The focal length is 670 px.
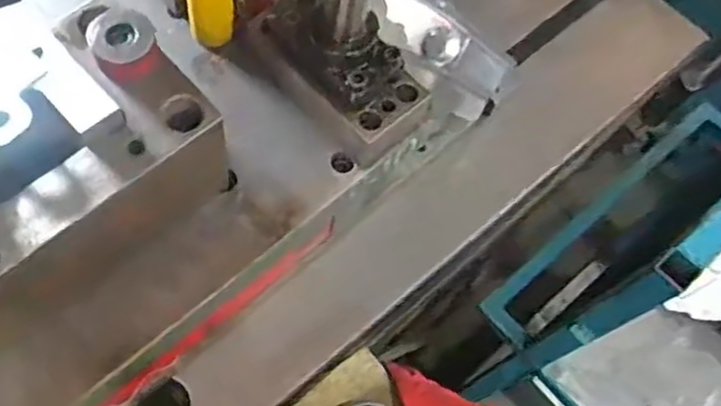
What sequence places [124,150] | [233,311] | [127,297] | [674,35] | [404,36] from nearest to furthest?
[124,150] < [127,297] < [233,311] < [404,36] < [674,35]

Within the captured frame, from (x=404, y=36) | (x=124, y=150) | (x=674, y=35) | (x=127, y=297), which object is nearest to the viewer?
(x=124, y=150)

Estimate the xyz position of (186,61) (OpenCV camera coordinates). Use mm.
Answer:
(-157, -126, 589)

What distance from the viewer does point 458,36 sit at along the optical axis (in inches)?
26.84

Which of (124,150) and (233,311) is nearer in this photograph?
(124,150)

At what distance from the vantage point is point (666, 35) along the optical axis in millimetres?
860

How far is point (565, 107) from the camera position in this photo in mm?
931

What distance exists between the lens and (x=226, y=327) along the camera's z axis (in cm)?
59.7

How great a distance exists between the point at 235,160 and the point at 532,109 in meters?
0.525

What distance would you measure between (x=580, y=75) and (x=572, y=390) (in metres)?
0.494

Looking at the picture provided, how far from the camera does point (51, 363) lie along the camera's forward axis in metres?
0.449

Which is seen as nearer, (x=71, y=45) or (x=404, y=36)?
(x=71, y=45)

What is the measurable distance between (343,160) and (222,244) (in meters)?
0.126

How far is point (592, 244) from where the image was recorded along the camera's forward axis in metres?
1.913

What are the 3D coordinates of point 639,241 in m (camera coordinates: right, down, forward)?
(0.723, 0.104, 1.883)

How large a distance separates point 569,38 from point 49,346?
28.58 inches

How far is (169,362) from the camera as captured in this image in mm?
541

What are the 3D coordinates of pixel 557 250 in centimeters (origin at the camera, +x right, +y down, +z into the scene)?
(53.3, 13.4, 194.2)

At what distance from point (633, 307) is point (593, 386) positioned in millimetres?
224

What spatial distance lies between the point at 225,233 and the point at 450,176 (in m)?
0.451

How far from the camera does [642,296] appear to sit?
898 millimetres

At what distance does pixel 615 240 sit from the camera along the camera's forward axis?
74.86 inches

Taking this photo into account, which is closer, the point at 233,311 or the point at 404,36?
the point at 233,311
